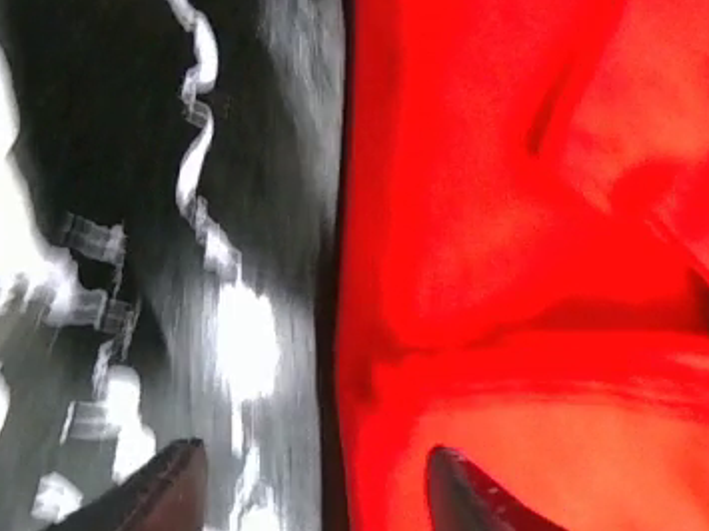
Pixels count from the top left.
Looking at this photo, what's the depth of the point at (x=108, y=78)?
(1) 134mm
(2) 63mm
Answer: (1) 134mm
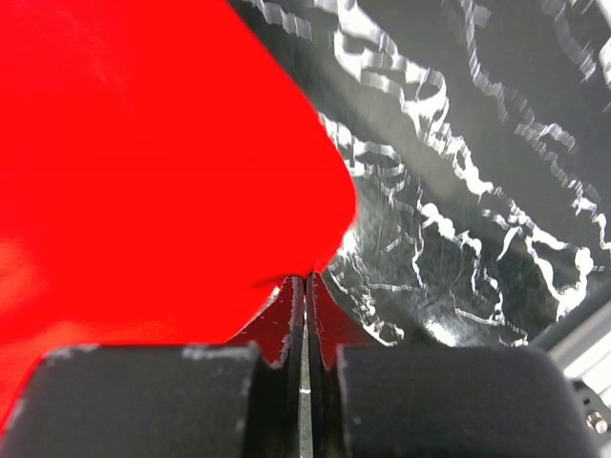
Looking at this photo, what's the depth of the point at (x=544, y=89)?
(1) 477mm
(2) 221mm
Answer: (2) 221mm
